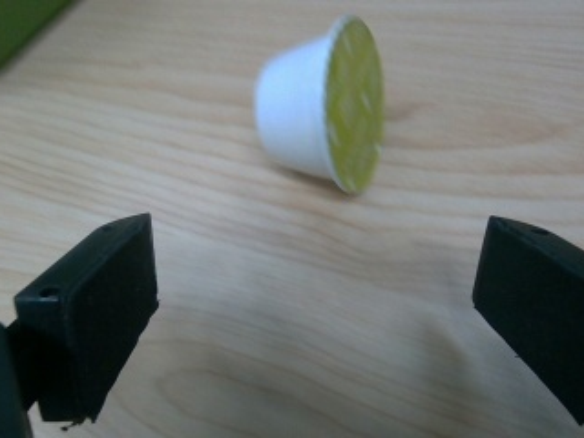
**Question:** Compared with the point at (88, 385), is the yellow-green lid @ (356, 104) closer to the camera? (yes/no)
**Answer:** No

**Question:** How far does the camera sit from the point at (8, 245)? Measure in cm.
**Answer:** 13.6

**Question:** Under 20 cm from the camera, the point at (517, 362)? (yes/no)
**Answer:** Yes

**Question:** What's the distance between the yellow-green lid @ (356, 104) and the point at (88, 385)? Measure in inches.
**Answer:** 4.0

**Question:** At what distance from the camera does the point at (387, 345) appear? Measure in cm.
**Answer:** 11.1

